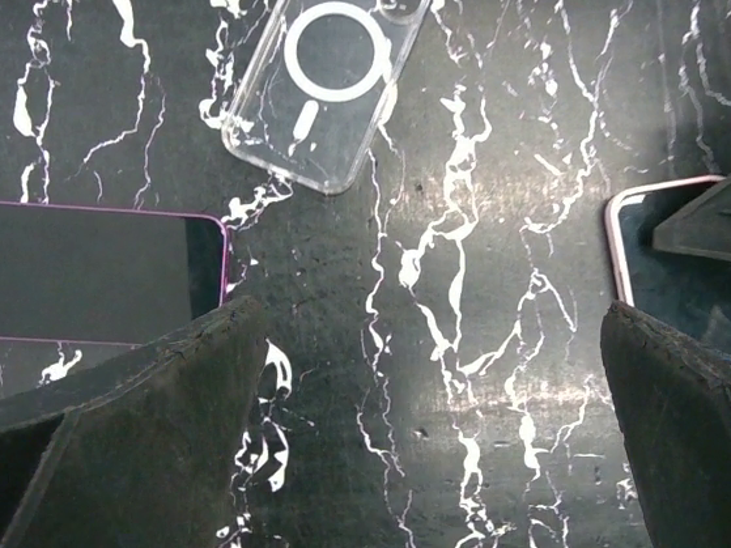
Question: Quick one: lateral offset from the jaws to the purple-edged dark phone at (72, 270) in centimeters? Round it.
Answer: left: 19

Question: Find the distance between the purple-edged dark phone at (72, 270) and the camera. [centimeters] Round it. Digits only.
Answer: 30

